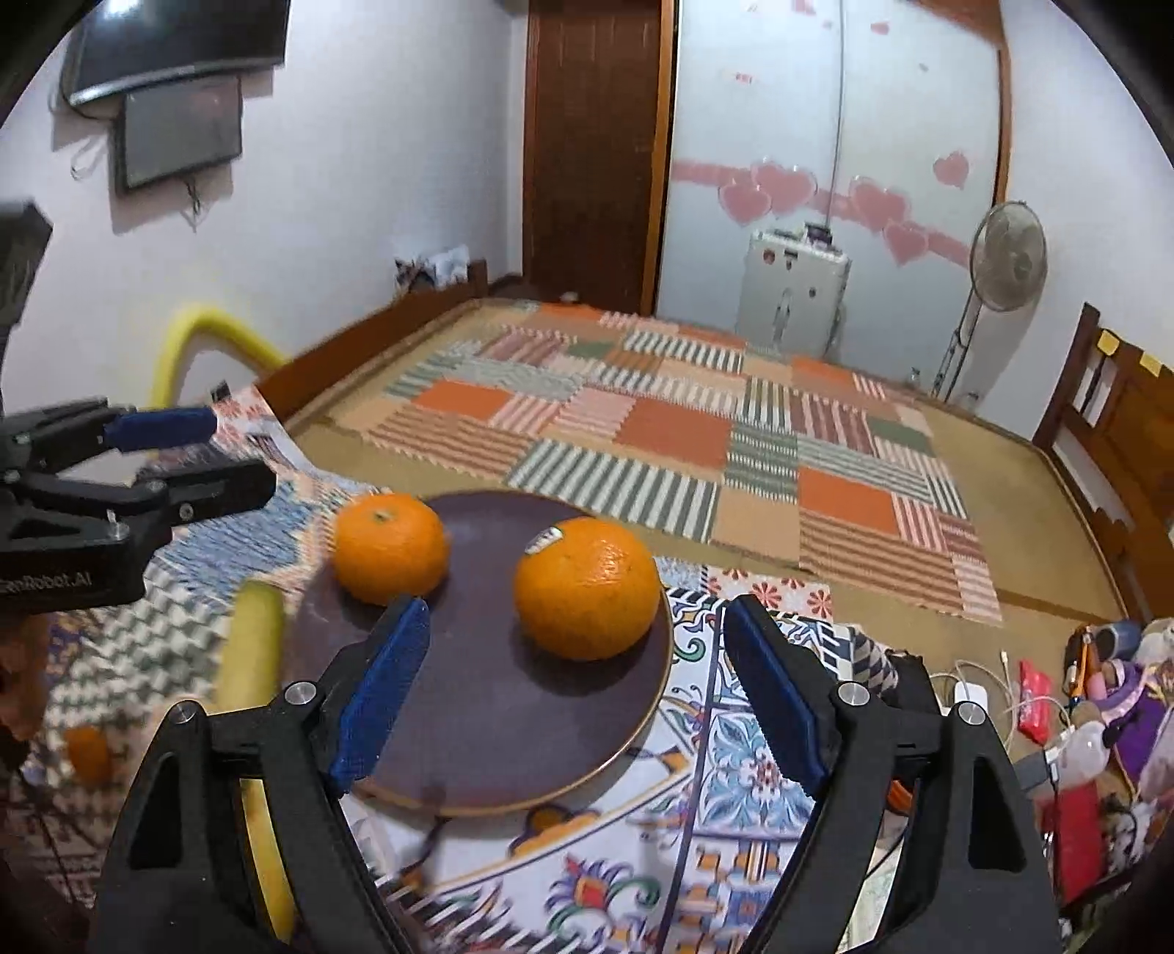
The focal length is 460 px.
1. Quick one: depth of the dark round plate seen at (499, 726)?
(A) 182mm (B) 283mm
(A) 182mm
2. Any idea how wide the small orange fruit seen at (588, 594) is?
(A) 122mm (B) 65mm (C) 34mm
(B) 65mm
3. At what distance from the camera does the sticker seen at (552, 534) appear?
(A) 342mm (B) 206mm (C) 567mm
(B) 206mm
